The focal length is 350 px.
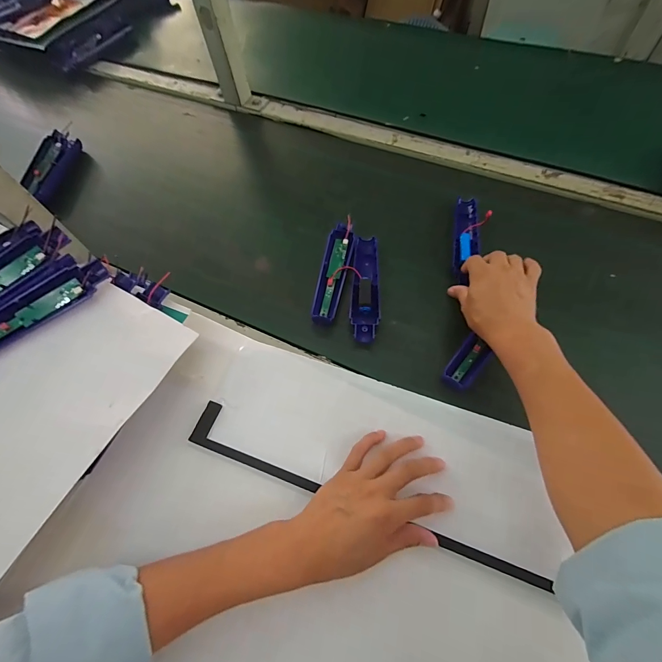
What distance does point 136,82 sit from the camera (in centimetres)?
77.8

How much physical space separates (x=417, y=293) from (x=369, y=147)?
29.5 cm

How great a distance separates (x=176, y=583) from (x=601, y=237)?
0.661 meters

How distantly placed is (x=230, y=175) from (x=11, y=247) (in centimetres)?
34.4

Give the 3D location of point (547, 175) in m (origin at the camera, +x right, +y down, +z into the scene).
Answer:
(0.351, -0.252, 0.565)

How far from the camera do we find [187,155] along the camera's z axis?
2.110 ft

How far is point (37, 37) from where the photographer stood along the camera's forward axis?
792mm

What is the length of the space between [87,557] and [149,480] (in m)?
0.085

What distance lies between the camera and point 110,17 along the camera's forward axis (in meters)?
0.870

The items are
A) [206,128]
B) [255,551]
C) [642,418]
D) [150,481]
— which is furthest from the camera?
[206,128]

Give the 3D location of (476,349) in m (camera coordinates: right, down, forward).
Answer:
(0.181, 0.023, 0.434)

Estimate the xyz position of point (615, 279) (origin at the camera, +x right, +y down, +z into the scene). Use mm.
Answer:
(392, -71, 479)

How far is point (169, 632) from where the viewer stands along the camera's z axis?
274 mm

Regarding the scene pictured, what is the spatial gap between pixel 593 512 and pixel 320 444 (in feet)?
0.864

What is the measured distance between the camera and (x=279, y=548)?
0.982 ft

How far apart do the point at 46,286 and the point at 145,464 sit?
22.5 cm

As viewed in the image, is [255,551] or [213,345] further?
[213,345]

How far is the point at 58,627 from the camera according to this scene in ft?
0.789

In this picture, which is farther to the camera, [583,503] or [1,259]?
[1,259]

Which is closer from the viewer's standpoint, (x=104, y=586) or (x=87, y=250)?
(x=104, y=586)

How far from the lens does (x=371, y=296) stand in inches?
18.37

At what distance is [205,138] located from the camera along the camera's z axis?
0.660m

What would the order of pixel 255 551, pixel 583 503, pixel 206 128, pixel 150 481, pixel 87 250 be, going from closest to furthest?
1. pixel 583 503
2. pixel 255 551
3. pixel 150 481
4. pixel 87 250
5. pixel 206 128
